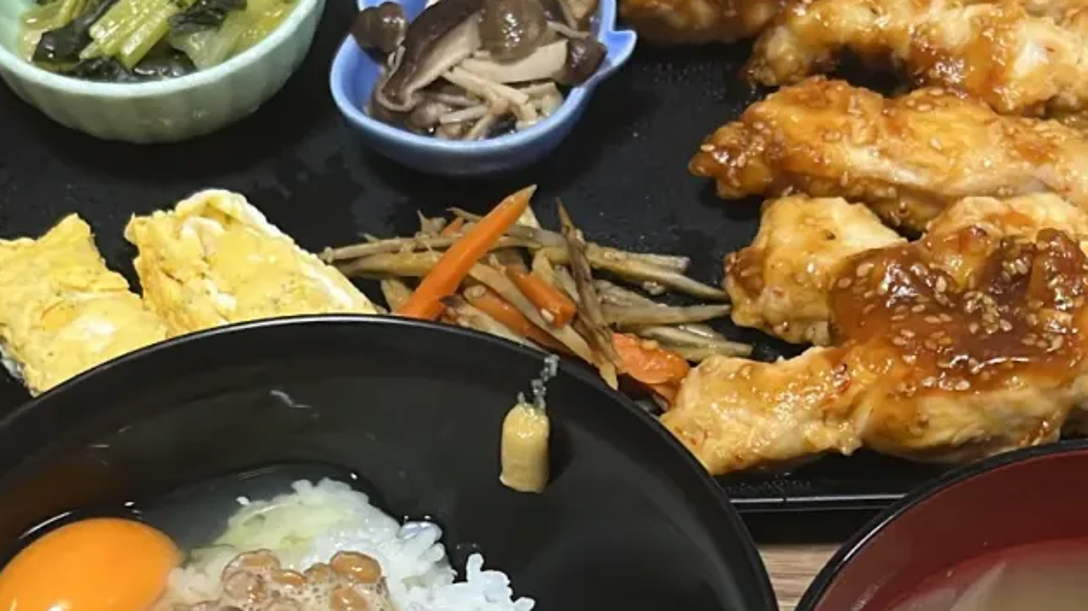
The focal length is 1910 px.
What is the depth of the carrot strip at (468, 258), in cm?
40.5
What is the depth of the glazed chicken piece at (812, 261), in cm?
41.0
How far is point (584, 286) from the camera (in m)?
0.41
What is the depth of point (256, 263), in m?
0.40
